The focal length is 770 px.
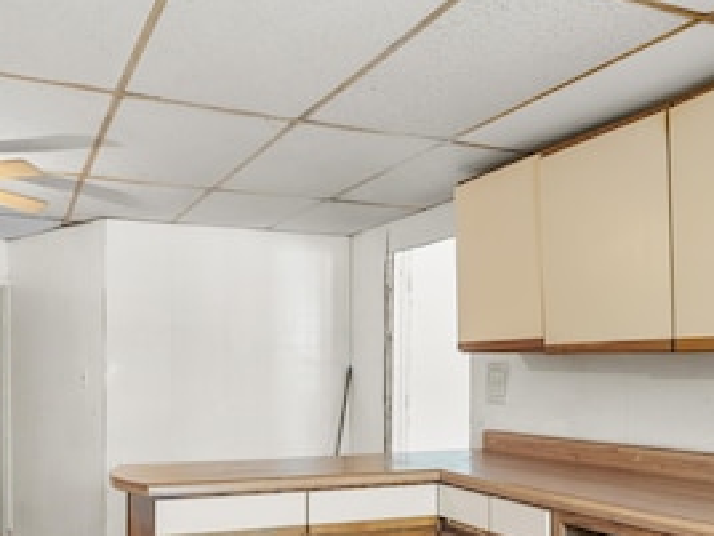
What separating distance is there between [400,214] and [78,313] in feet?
7.41

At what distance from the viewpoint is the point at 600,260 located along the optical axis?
289 centimetres

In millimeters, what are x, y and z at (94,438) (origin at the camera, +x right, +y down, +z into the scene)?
(-1730, 1142, 4998)

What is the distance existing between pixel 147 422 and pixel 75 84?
284 centimetres

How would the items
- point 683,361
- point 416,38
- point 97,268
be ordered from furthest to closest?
point 97,268, point 683,361, point 416,38

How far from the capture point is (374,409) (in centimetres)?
523

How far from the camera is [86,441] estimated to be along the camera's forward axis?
199 inches

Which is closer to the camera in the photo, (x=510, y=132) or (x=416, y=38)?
(x=416, y=38)

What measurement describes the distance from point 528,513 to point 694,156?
1.27m

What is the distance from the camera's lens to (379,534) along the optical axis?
2.84 metres

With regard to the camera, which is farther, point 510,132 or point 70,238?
point 70,238

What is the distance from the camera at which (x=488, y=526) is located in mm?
2660

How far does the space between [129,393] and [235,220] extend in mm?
1341

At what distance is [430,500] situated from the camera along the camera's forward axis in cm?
294

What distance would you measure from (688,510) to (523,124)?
66.3 inches

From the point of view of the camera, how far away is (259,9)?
7.44ft

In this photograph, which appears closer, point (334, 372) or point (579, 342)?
point (579, 342)

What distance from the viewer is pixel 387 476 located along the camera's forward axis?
9.45ft

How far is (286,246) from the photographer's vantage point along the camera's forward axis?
221 inches

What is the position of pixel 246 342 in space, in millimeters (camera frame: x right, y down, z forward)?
(-777, 551, 5440)

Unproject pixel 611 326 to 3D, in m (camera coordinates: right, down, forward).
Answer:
(0.93, 0.23, 2.82)

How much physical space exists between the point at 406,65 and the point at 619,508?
5.03 feet

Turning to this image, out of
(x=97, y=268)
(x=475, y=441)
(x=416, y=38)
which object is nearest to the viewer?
(x=416, y=38)
